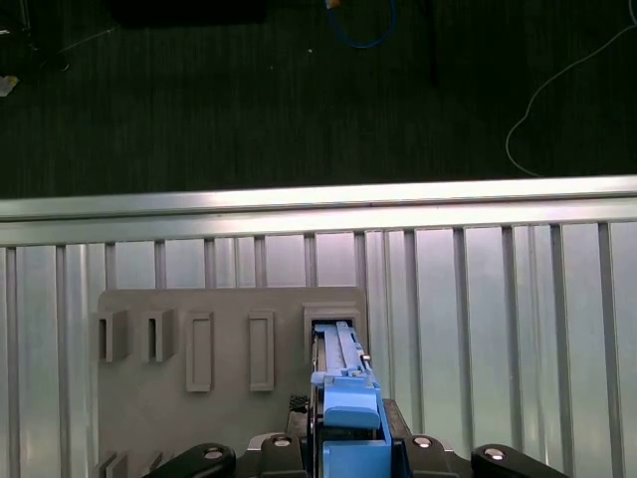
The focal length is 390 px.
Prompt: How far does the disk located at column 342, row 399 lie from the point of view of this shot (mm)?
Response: 127 millimeters from the camera.

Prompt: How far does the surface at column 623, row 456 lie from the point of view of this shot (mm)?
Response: 311 millimeters from the camera.

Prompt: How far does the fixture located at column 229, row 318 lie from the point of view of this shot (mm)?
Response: 301 millimeters from the camera.

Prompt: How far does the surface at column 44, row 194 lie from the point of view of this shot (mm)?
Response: 1101 millimeters from the camera.

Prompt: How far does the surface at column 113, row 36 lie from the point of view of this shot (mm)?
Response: 1113 millimeters from the camera.

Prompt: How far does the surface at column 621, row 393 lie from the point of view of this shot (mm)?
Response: 312 millimeters from the camera.

